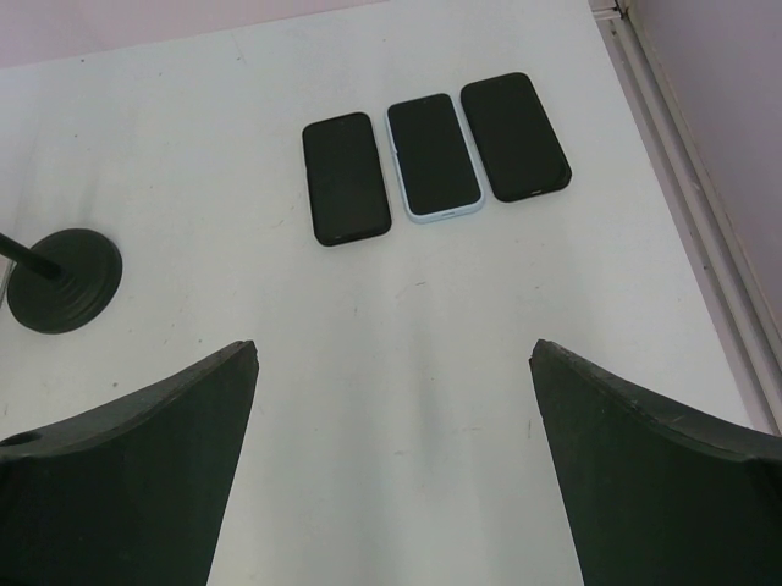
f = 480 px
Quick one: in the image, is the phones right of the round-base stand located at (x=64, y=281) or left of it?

right

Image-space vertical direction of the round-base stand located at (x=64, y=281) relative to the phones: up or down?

down

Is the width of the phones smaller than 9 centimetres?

yes

